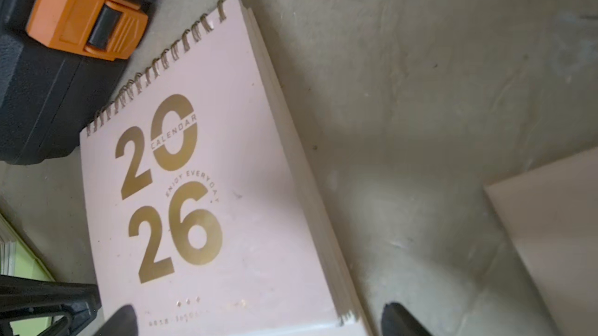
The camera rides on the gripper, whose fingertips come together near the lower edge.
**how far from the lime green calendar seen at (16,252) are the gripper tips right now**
11.8 in

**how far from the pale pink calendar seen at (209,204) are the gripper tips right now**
2.4 in

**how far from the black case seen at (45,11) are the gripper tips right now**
6.5 in

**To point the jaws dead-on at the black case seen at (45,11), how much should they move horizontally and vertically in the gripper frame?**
left by 4.2 in and up by 2.9 in

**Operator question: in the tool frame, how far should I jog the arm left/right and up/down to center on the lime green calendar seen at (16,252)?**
left by 8.9 in and down by 4.9 in

